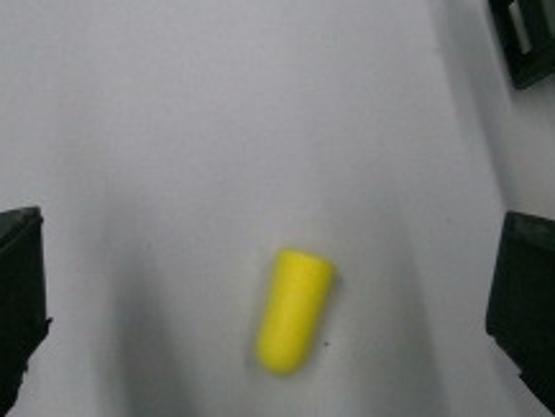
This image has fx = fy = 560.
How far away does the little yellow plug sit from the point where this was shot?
approximately 4.4 inches

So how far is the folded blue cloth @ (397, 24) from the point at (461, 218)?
not in this picture

